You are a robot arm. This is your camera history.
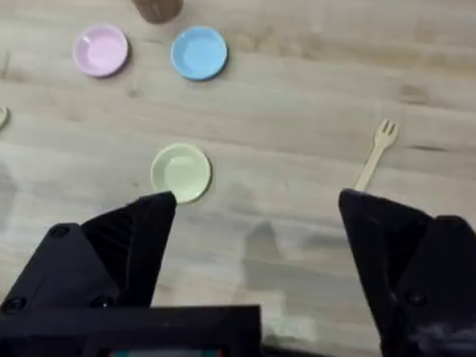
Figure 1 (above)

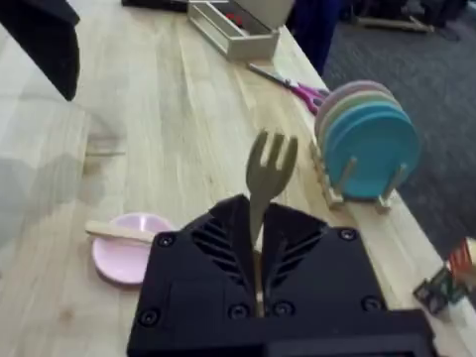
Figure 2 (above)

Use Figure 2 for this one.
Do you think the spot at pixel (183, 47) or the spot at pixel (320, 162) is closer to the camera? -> the spot at pixel (320, 162)
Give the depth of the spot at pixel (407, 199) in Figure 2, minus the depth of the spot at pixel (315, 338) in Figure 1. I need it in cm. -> 140 cm
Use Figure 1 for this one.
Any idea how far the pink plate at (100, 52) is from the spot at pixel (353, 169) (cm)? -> 39 cm
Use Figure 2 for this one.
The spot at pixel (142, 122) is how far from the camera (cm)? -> 51 cm
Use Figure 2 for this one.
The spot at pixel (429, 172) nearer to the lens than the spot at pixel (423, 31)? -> yes
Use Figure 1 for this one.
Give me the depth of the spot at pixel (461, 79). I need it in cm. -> 47 cm
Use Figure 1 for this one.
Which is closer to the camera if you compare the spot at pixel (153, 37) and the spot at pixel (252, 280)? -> the spot at pixel (252, 280)
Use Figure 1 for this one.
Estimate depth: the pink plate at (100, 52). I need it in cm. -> 53 cm
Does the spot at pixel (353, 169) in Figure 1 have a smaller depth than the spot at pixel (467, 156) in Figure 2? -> yes
